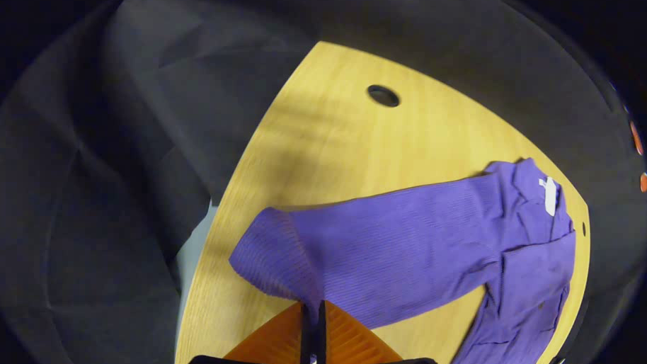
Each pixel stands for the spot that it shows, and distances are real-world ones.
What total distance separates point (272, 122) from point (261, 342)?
0.872 feet

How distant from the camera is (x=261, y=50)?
0.410 meters

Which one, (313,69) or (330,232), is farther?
(313,69)

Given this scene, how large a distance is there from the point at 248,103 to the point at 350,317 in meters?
0.591

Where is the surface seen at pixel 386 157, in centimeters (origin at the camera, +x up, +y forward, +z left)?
(3.7, 28.3, -8.0)

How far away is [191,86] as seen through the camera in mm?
451

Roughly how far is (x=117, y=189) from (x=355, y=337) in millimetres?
675

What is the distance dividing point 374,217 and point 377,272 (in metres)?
0.067

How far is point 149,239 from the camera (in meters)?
0.551

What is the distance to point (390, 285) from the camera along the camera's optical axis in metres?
0.205

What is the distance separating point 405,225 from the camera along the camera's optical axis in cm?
24.1

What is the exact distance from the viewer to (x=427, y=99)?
1.152ft

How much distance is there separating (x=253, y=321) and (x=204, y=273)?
0.074m

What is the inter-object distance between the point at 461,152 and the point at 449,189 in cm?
9.3

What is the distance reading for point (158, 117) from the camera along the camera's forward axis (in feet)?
1.605

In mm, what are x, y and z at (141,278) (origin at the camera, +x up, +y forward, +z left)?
(-312, 469, 565)

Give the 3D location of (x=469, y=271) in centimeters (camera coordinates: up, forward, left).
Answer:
(-12.2, 22.9, -19.5)

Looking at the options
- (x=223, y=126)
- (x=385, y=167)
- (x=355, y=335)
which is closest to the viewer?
(x=355, y=335)

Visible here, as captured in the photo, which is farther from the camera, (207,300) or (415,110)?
(415,110)

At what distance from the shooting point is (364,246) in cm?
22.2

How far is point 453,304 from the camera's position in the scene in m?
0.202

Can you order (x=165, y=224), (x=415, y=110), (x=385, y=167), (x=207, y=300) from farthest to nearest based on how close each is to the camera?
(x=165, y=224)
(x=415, y=110)
(x=385, y=167)
(x=207, y=300)

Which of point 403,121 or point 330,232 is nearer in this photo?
point 330,232
